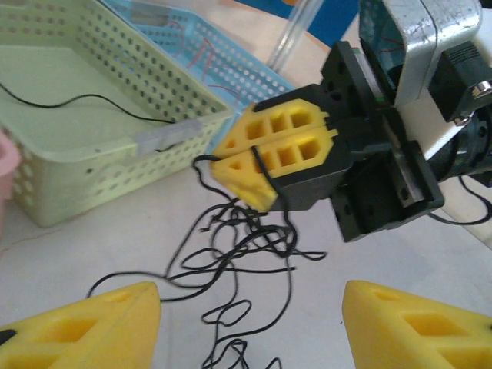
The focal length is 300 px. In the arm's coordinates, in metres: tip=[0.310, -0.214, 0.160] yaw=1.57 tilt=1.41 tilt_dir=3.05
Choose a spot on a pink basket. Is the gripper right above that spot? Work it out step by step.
Pink basket: at (9, 153)
Going straight down, the gripper lands: below the picture
Error right in the picture ≈ -0.120 m
Error up in the picture ≈ 0.090 m
Picture right, in the arm's axes = (cos(yaw), sin(yaw)) = (cos(1.57), sin(1.57)) = (0.001, 1.000)
Picture up, in the arm's axes = (-sin(yaw), cos(yaw)) = (-1.000, 0.001)
Move = error right × picture right + error up × picture up = -0.120 × (0.001, 1.000) + 0.090 × (-1.000, 0.001) = (-0.090, -0.120) m
New position = tip + move = (0.310, -0.214) + (-0.090, -0.120) = (0.220, -0.334) m
Distance to move = √((-0.090)² + (-0.120)²) = 0.150 m
Lined up (within 0.02 m)? 0.150 ≥ 0.02, so no
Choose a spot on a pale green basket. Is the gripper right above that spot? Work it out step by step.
Pale green basket: at (89, 154)
Going straight down, the gripper lands: below the picture
Error right in the picture ≈ -0.086 m
Error up in the picture ≈ 0.113 m
Picture right, in the arm's axes = (cos(yaw), sin(yaw)) = (cos(1.57), sin(1.57)) = (0.001, 1.000)
Picture up, in the arm's axes = (-sin(yaw), cos(yaw)) = (-1.000, 0.001)
Move = error right × picture right + error up × picture up = -0.086 × (0.001, 1.000) + 0.113 × (-1.000, 0.001) = (-0.113, -0.086) m
New position = tip + move = (0.310, -0.214) + (-0.113, -0.086) = (0.197, -0.300) m
Distance to move = √((-0.113)² + (-0.086)²) = 0.142 m
Lined up (within 0.02 m)? 0.142 ≥ 0.02, so no
